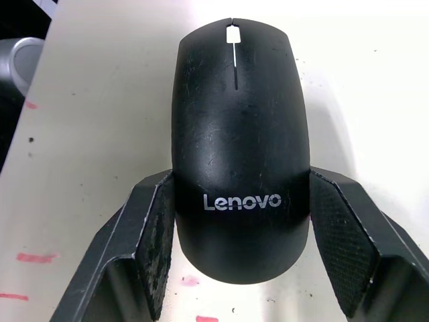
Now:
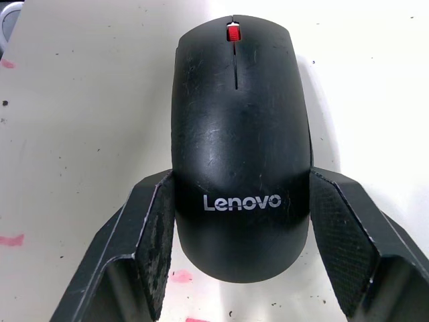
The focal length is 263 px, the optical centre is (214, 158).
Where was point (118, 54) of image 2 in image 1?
[127, 93]
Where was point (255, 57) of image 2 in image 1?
moved
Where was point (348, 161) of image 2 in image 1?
hidden
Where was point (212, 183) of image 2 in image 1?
moved
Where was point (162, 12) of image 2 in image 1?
[163, 54]
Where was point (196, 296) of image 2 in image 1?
[204, 298]
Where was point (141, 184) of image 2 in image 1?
on the gripper
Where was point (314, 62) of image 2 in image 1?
hidden
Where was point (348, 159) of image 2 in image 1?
hidden
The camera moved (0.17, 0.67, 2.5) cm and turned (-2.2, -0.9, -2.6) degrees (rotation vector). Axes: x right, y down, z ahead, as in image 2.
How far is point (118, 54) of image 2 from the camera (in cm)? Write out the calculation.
Match in image 1: (127, 93)
Lens distortion: small
Without the rotation = (127, 93) rotated by (2.2, 0.9, 2.6) degrees = (134, 79)
Disparity in y = 79 - 54 = 25 px
Pixels from centre = 79 - 158 = -79 px
Depth = (focal length * move down - pixels from centre * move ahead) / disparity = (263 * 0.67 - (-79) * 2.5) / 25 = (176.21 - (-197.5)) / 25 = 373.71 / 25 = 14.9 cm
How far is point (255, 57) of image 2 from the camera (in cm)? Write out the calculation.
Match in image 1: it moved, so can't triangulate
Estimated depth ~ 10.3 cm
